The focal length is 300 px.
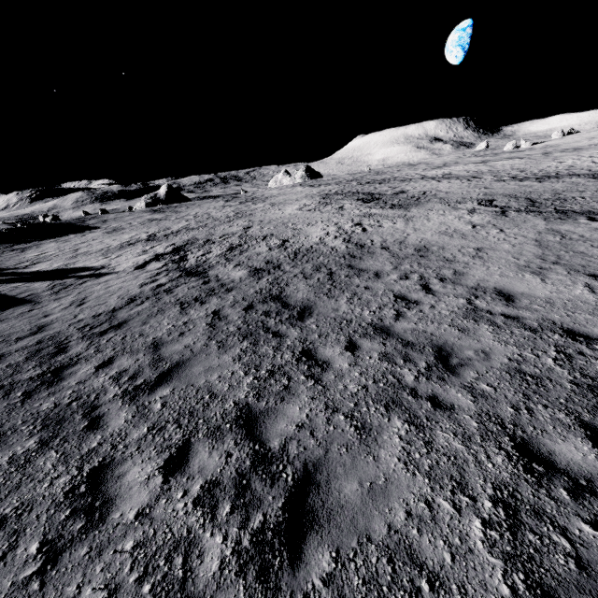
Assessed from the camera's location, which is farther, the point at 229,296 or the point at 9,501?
the point at 229,296

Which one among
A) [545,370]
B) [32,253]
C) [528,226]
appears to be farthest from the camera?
[32,253]

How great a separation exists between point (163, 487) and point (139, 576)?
3.26ft

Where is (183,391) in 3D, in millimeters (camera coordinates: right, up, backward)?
(-2231, -1798, -5781)

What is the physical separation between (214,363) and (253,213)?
31.2 m

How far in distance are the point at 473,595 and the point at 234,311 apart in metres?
8.08

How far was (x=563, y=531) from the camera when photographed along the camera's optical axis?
303cm

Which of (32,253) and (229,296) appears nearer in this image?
(229,296)

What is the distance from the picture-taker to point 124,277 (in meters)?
15.5

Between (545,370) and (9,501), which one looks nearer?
(9,501)

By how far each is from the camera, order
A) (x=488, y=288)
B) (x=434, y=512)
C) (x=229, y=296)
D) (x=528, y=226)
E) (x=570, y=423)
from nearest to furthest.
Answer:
(x=434, y=512) < (x=570, y=423) < (x=488, y=288) < (x=229, y=296) < (x=528, y=226)

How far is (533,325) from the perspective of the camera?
275 inches

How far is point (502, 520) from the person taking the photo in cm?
316

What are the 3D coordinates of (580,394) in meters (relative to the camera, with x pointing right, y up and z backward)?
(4.56, -1.55, -4.84)

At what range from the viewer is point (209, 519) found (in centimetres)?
343

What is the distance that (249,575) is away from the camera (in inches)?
114

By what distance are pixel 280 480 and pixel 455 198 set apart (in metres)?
28.2

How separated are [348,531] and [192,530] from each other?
1.73 m

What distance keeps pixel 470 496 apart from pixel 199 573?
3019 millimetres

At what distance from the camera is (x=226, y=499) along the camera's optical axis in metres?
3.64

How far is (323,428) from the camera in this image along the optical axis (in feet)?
15.1

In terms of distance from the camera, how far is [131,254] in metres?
21.9

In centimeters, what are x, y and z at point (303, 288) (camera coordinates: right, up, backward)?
(16, 40, -1108)
